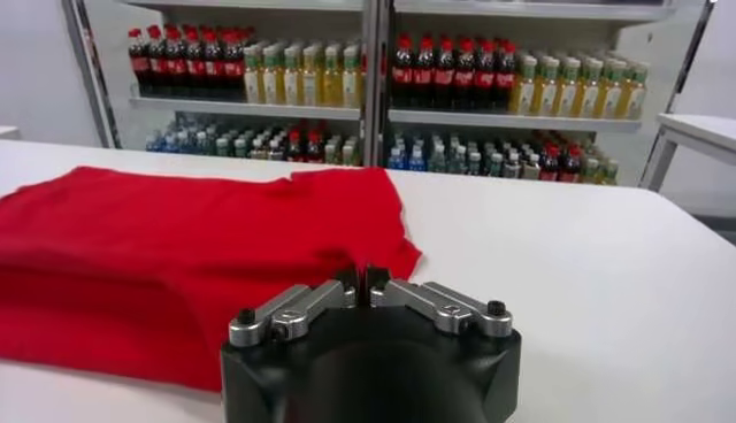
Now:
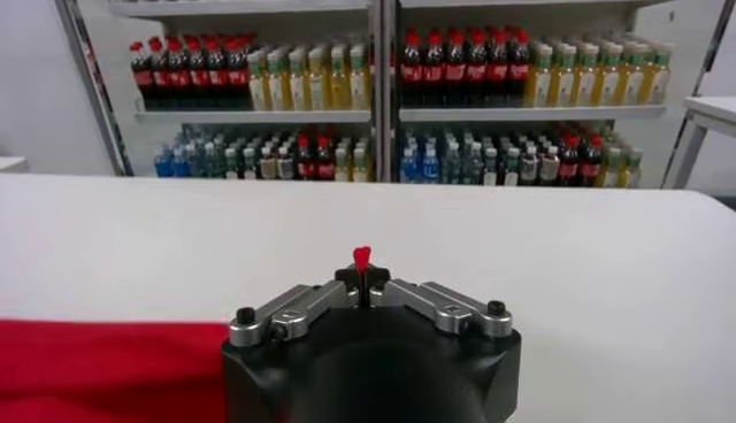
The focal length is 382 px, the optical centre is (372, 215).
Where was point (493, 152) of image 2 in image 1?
[477, 156]
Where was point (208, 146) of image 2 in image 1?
[200, 135]
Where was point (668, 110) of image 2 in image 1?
[643, 126]
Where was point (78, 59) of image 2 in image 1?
[75, 40]
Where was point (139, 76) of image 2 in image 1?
[136, 62]
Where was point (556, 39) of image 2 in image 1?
[541, 52]
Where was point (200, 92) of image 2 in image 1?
[195, 81]
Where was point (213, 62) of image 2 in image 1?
[209, 53]
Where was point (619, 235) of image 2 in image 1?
[571, 220]
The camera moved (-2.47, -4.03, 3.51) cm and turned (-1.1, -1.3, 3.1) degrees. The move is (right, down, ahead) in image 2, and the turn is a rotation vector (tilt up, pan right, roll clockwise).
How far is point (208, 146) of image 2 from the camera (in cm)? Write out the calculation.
Match in image 1: (200, 135)
Lens distortion: small
With the camera's turn undone = (200, 135) rotated by (1.1, 1.3, -3.1) degrees = (205, 137)
Shift in y = 137 - 146 = -9 px, too small to triangulate
Depth by eye ≈ 146.8 cm
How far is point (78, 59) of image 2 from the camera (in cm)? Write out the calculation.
Match in image 1: (75, 40)
Lens distortion: small
With the camera's turn undone = (75, 40) rotated by (1.1, 1.3, -3.1) degrees = (77, 50)
Shift in y = 50 - 59 = -9 px, too small to triangulate
Depth by eye ≈ 196.3 cm
